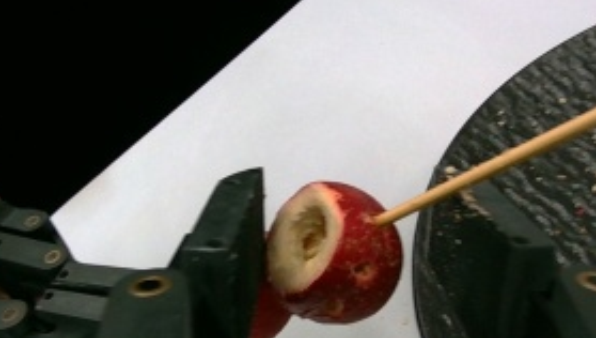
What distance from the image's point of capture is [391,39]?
32.7cm

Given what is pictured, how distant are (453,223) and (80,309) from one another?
0.423 feet

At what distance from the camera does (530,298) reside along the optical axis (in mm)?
68

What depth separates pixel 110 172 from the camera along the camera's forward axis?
463 mm

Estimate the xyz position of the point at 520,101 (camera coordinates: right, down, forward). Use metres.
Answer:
(0.093, -0.028, 0.190)

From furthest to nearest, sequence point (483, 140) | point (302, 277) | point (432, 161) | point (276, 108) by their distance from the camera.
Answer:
1. point (276, 108)
2. point (432, 161)
3. point (483, 140)
4. point (302, 277)

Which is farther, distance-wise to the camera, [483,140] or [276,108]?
[276,108]

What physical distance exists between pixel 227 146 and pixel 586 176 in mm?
254

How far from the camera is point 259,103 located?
0.377 m

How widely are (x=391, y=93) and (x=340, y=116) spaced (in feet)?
0.118

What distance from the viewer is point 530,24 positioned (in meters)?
0.252

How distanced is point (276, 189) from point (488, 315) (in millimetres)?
221

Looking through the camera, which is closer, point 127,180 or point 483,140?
point 483,140

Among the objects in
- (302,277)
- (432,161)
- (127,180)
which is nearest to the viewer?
(302,277)

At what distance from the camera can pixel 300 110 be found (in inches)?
13.15

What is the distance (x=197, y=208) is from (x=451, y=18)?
0.214 meters

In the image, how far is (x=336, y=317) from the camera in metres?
0.088

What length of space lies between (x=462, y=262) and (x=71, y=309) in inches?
5.19

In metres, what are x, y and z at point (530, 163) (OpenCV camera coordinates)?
(0.090, -0.002, 0.176)

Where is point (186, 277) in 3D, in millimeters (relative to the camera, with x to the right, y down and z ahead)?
(-16, 16, 68)

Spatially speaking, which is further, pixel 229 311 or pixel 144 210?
pixel 144 210

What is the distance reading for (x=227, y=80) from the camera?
0.446 m

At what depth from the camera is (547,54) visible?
19.4cm
